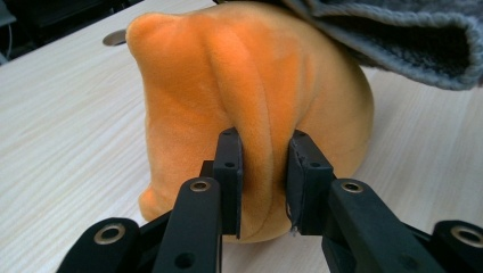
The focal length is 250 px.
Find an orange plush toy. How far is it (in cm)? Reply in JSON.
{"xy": [256, 97], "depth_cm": 10.3}
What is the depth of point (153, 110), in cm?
12.2
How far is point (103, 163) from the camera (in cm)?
20.9
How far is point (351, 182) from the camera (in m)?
0.072
